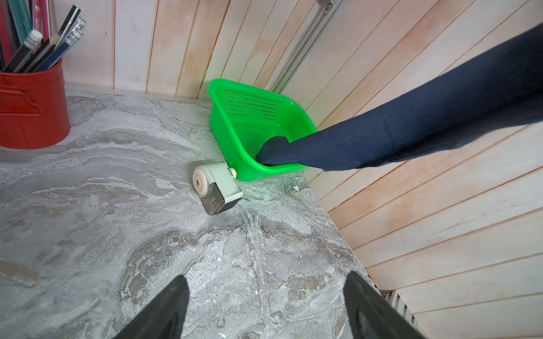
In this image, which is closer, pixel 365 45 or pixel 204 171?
pixel 204 171

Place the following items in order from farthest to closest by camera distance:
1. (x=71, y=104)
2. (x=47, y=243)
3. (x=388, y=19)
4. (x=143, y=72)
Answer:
(x=388, y=19) > (x=143, y=72) > (x=71, y=104) > (x=47, y=243)

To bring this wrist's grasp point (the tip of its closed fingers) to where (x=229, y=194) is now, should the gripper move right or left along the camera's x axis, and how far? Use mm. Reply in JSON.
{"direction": "left", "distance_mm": 67}

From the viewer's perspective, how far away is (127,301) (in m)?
0.24

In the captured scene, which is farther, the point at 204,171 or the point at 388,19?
the point at 388,19

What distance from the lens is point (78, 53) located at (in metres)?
0.33

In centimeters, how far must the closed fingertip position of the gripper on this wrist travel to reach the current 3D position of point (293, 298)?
32.6

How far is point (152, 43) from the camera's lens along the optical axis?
381mm

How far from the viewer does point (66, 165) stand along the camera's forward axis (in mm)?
279

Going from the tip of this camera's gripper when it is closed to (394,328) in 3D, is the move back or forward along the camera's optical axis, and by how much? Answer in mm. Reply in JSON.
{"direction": "back", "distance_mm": 36}

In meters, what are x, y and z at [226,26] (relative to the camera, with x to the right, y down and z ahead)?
(-0.092, -0.317, 0.440)

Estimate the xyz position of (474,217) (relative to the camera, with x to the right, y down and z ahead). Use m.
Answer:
(0.449, 0.088, 0.409)

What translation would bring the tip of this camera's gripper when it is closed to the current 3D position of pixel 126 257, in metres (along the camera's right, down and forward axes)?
(-0.193, 0.057, 0.166)

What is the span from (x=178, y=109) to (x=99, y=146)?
19.2 cm

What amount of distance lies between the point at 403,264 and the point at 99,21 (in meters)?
0.83

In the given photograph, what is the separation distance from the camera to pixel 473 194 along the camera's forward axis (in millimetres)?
403

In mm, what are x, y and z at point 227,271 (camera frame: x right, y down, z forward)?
(-66, 157, 326)

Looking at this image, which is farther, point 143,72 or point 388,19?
point 388,19

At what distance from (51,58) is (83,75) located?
0.18 metres

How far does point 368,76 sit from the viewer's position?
51.7cm

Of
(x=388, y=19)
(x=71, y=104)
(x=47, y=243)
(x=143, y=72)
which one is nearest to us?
(x=47, y=243)

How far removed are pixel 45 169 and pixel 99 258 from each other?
0.464 feet

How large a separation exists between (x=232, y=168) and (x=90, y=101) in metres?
0.28

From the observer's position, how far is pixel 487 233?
1.316ft

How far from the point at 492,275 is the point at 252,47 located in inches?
29.73

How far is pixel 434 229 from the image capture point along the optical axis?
46.2cm

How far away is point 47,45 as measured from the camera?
208 millimetres
